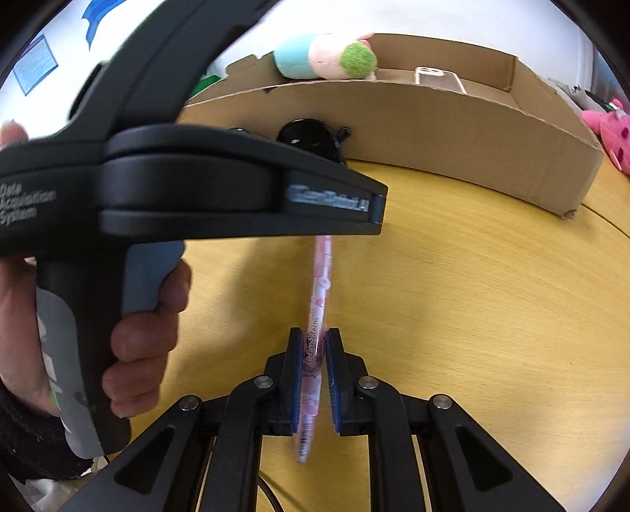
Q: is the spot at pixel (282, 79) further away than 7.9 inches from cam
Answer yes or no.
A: yes
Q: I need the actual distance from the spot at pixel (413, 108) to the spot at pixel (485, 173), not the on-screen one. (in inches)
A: 3.0
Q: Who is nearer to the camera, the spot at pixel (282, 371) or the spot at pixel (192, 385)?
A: spot at pixel (282, 371)
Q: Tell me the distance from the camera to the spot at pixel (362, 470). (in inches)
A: 3.5
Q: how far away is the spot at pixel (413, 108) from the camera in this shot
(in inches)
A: 4.8
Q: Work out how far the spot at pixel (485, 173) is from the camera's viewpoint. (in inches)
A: 5.5
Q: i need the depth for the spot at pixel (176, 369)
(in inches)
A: 5.6
